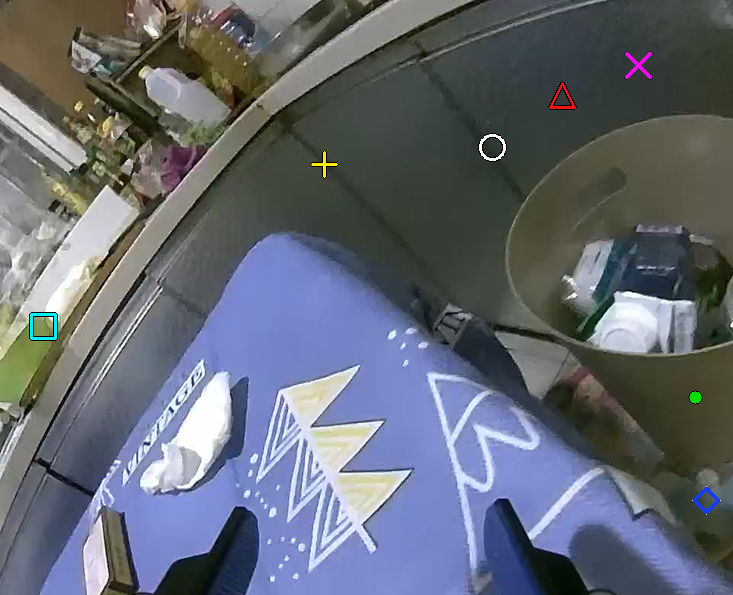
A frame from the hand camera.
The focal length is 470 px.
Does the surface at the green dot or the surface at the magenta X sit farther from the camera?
surface at the magenta X
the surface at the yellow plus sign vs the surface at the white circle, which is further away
surface at the yellow plus sign
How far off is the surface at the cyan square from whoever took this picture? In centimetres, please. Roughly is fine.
90
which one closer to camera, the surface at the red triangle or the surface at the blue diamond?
surface at the blue diamond
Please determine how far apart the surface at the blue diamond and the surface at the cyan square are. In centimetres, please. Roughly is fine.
120
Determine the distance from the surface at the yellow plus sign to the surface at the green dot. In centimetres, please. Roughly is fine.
80
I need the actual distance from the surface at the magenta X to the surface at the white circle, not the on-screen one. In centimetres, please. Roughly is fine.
25
